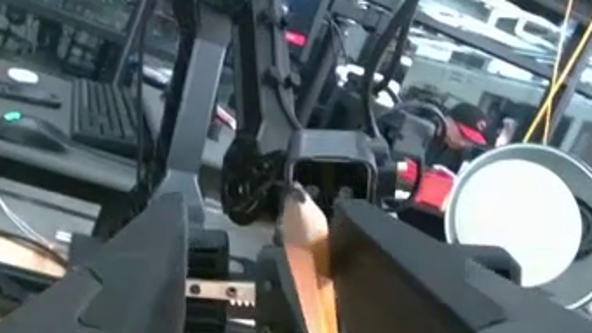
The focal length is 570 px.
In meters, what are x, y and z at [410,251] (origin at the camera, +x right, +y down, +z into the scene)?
(0.015, 0.012, 0.083)

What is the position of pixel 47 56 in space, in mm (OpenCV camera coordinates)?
(-1481, -652, 3160)

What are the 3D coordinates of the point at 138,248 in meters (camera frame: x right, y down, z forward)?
(-0.022, 0.012, 0.079)

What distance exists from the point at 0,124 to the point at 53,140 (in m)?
0.08

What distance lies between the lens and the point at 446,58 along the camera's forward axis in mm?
3943

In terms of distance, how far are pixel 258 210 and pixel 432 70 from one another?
371.0cm

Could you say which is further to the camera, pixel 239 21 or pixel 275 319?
pixel 239 21

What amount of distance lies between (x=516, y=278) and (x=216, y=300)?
165mm

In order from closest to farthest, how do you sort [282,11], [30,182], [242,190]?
[242,190] → [282,11] → [30,182]

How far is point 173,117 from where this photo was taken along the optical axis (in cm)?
54.2

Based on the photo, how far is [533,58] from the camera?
13.239 feet

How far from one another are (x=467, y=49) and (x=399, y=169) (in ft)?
12.64

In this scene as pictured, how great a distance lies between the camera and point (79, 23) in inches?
123.87

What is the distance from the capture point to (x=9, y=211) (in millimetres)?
739

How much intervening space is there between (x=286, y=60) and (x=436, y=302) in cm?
45.1

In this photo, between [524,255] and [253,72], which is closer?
[524,255]

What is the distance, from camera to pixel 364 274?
0.294 feet

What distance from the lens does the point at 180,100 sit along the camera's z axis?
1.752 ft

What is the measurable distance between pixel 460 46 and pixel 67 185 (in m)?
3.54

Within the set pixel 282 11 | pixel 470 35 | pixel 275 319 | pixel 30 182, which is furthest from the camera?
pixel 470 35

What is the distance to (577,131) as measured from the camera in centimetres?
445.0

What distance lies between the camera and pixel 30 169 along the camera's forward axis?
31.18 inches

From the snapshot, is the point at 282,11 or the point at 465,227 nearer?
the point at 465,227
